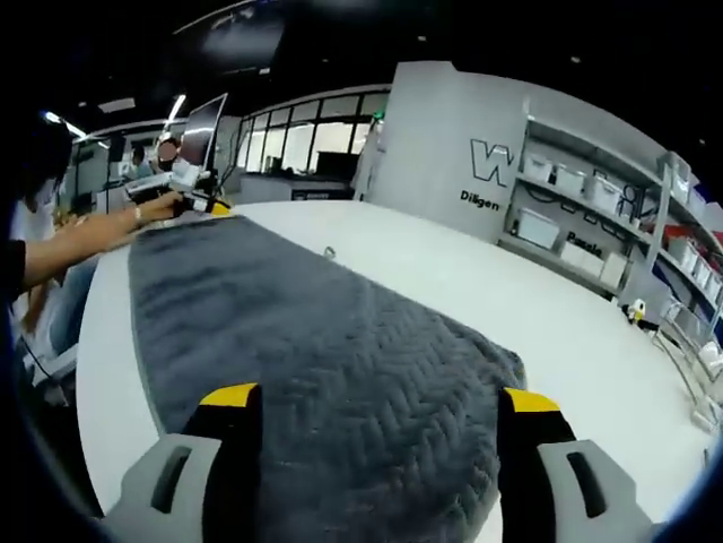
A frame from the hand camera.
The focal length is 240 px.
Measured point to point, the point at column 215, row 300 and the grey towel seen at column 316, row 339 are 0.5 feet apart.
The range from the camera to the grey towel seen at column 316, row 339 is 0.7 feet.
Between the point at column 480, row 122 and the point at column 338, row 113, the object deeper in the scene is the point at column 338, row 113.
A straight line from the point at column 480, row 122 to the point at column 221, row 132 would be 19.7 feet long.
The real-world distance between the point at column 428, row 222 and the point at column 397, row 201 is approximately 6.2 feet.
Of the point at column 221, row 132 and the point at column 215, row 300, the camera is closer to the point at column 215, row 300.
